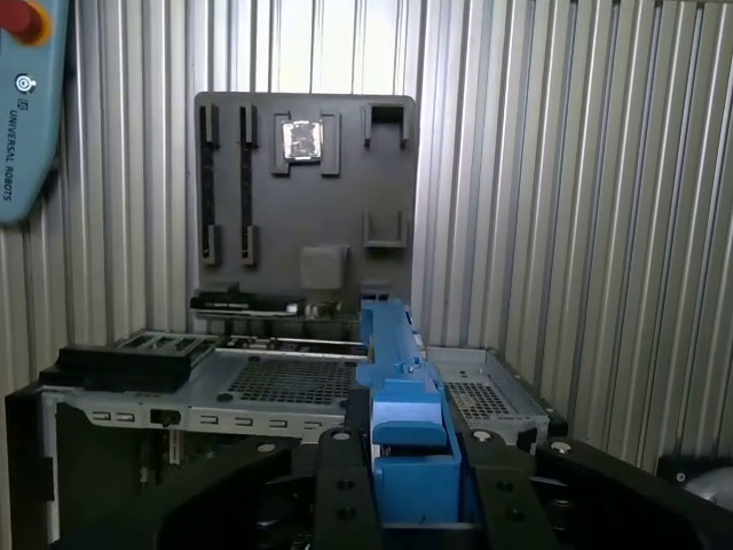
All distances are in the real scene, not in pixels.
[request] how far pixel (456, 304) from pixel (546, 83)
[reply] 22.9 cm
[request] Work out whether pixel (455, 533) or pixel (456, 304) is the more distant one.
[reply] Pixel (456, 304)
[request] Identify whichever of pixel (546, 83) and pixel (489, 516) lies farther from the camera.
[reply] Pixel (546, 83)
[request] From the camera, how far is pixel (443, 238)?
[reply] 44.3 cm
